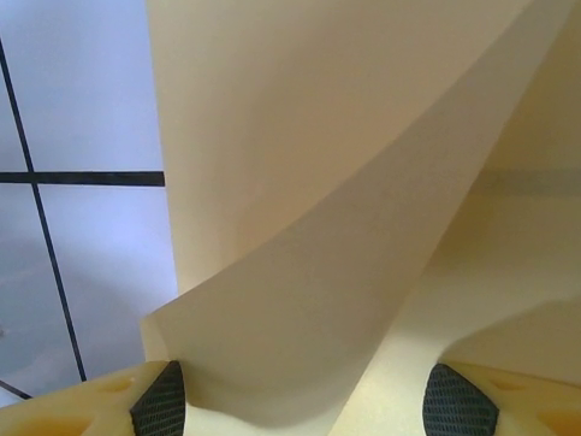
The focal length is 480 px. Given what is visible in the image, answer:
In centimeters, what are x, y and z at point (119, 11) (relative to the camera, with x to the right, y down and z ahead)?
(-4.1, -5.0, 11.3)

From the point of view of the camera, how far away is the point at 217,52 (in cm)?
10.0

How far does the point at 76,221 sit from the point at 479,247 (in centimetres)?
12.2

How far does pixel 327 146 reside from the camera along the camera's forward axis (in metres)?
0.091

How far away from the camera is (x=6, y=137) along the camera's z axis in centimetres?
16.2

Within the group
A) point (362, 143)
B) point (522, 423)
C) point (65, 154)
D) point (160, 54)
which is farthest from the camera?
point (65, 154)

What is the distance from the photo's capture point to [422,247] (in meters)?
0.082

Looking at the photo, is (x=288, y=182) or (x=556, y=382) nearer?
(x=556, y=382)

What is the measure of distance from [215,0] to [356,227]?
55 millimetres

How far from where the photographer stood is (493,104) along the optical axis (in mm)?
72

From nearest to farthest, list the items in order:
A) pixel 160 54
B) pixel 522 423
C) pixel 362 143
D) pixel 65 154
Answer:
pixel 522 423 < pixel 362 143 < pixel 160 54 < pixel 65 154

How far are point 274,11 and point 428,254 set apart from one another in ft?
0.176

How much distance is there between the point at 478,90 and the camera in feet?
0.238

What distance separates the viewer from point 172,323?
10.0 cm

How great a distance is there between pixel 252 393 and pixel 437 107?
6.6cm

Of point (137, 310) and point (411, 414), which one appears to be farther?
point (137, 310)

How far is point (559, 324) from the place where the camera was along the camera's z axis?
0.248 ft

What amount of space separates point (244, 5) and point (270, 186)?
0.036 m

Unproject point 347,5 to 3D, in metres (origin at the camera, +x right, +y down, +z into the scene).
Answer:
(0.010, -0.037, 0.081)

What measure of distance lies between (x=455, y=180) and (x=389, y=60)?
0.075 ft

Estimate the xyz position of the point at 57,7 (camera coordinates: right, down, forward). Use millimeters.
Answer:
(-63, -56, 127)

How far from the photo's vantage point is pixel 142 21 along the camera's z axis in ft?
0.360

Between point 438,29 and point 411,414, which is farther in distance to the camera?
point 411,414
